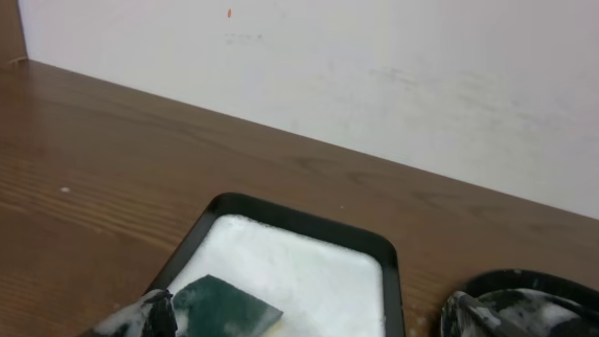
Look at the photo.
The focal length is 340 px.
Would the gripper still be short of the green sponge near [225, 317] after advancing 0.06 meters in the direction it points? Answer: yep
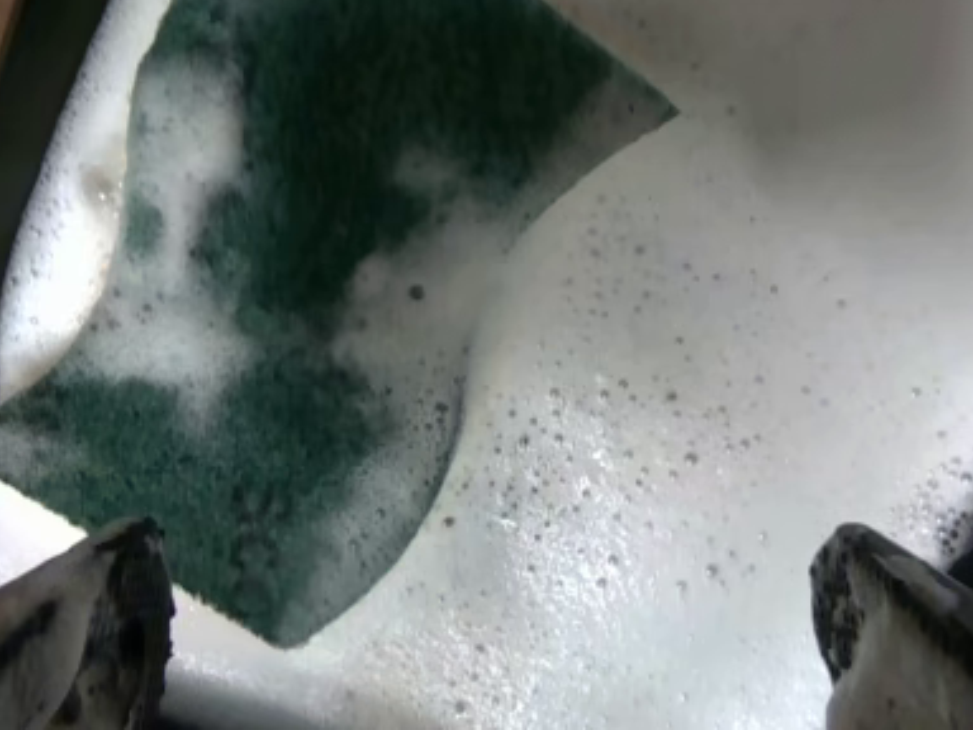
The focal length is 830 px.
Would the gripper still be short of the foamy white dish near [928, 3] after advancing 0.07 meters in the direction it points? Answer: yep
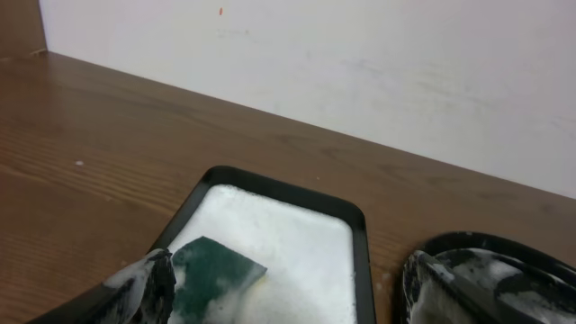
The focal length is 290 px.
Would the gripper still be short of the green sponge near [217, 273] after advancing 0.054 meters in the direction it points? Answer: yep
